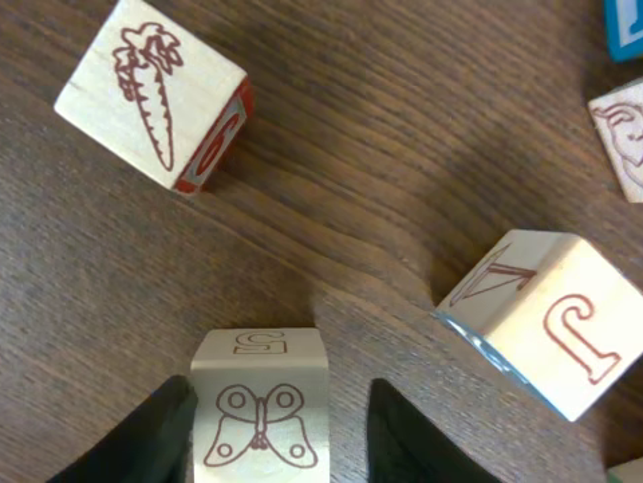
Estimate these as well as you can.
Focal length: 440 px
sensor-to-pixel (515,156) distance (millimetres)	129
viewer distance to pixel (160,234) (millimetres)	120
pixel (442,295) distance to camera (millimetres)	129
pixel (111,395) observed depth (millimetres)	120
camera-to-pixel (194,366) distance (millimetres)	93
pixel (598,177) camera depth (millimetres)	132
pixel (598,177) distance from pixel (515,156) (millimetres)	25
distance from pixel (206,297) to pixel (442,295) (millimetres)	68
